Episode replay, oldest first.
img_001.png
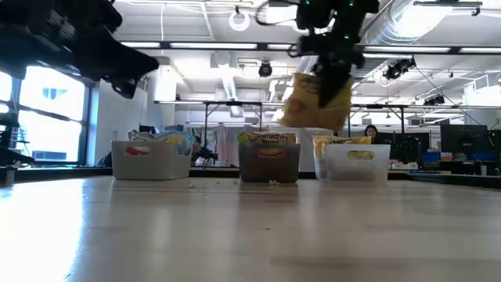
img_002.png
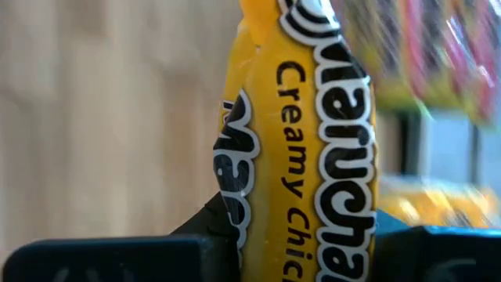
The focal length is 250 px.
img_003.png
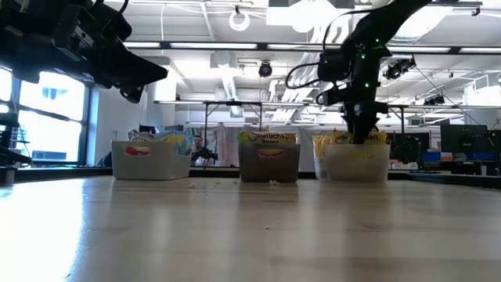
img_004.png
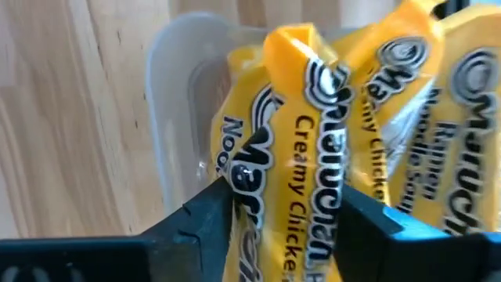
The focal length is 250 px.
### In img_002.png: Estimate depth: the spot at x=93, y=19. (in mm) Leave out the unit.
228

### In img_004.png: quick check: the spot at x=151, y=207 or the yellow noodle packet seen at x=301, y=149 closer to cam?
yellow noodle packet seen at x=301, y=149

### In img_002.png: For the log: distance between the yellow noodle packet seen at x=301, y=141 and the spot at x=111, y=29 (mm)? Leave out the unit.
250

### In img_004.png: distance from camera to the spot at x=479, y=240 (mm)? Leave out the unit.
38

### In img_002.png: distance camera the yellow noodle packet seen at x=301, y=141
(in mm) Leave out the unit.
55

